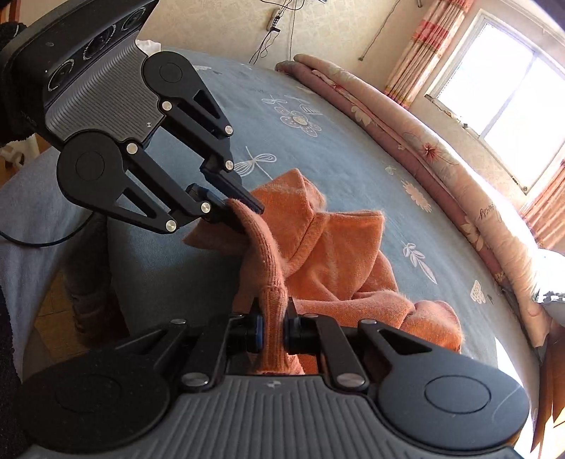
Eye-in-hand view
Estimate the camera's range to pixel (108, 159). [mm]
That's 123 millimetres.
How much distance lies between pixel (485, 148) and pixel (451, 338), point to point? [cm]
253.4 centimetres
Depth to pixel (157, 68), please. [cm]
13.7 centimetres or so.
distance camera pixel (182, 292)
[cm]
The depth is 26.6 centimetres.
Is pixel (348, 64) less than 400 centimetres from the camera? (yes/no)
Yes
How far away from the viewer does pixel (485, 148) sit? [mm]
I'd say 1725 millimetres.
